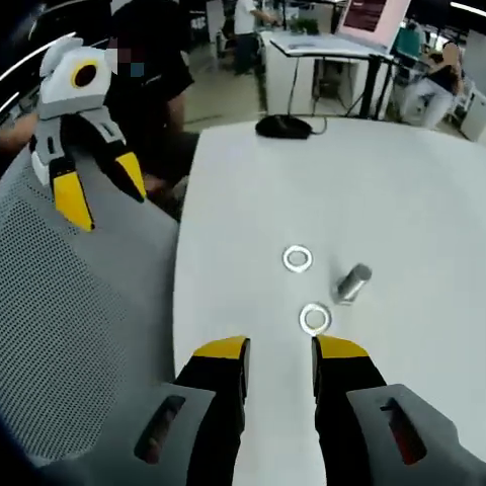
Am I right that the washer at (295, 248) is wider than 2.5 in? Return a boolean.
False
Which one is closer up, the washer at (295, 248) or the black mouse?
The washer.
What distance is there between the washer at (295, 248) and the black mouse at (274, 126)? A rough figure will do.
10 in.
